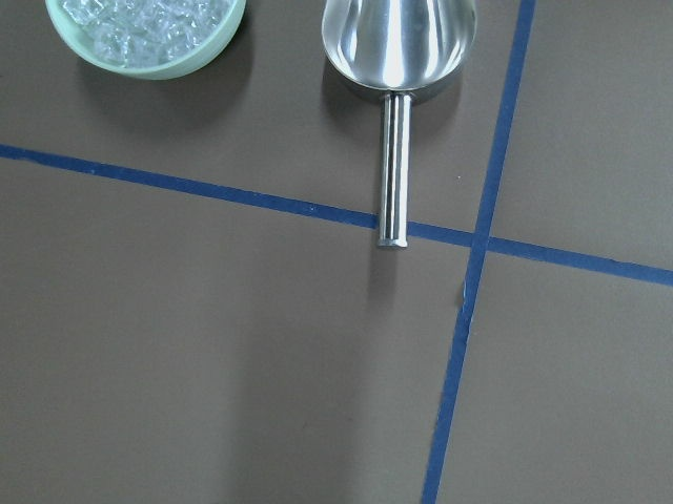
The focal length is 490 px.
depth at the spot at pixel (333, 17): 31 cm
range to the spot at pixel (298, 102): 35 cm
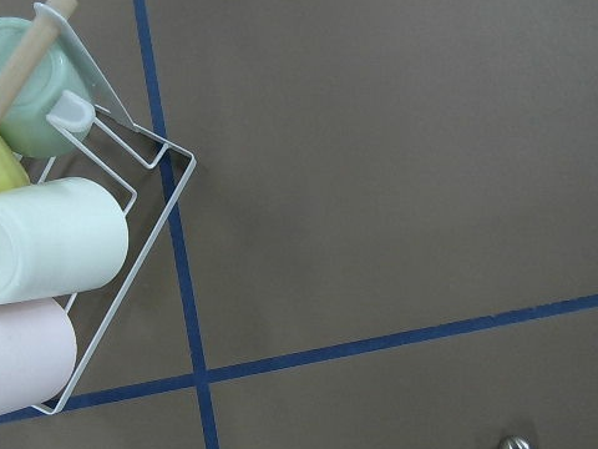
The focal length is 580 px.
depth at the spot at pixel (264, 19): 50 cm
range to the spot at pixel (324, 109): 49 cm
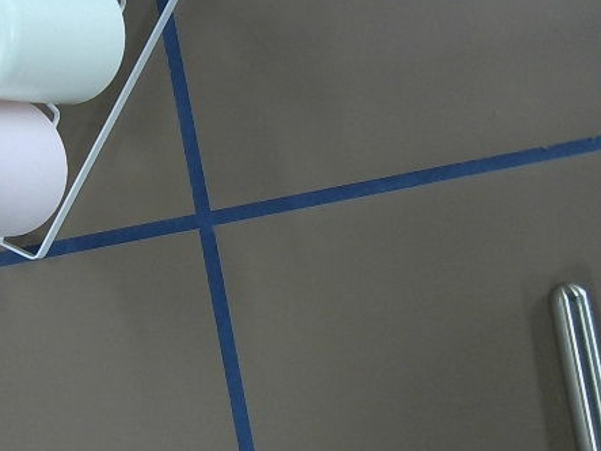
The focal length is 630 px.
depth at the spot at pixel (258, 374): 42 cm
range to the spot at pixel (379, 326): 42 cm
